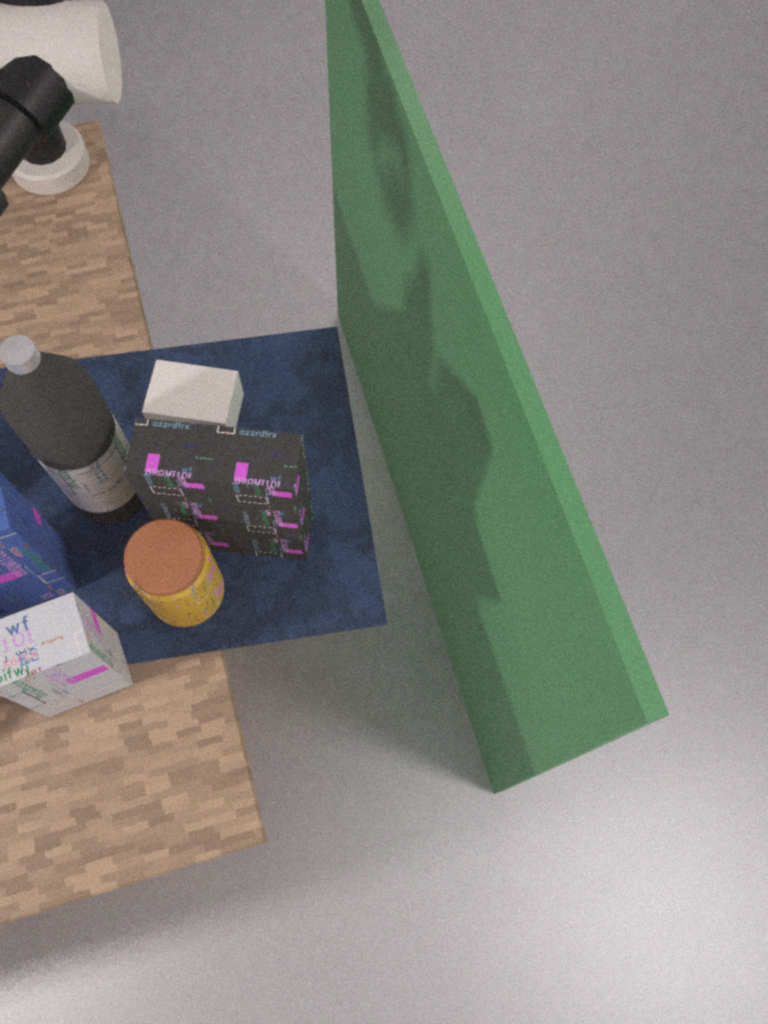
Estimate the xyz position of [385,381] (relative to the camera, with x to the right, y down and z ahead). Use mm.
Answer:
(3, -226, 1523)

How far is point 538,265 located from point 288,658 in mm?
1027

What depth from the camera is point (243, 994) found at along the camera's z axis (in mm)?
1417

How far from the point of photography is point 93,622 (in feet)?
2.860

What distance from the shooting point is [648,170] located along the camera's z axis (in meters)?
2.062

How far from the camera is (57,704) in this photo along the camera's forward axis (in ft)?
3.004

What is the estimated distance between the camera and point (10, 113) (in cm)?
74.4

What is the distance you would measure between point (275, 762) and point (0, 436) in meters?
0.771

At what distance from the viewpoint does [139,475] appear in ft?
2.710

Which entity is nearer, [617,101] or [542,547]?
[542,547]

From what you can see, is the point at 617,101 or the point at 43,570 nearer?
the point at 43,570

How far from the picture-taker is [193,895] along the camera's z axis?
4.817 ft

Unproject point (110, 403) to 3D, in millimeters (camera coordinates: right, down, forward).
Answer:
(-338, -134, 1086)

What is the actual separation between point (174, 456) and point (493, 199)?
1435 mm

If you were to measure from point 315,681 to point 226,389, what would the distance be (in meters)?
0.732

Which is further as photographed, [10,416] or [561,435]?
[561,435]

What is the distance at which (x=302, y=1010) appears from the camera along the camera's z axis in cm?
141.1
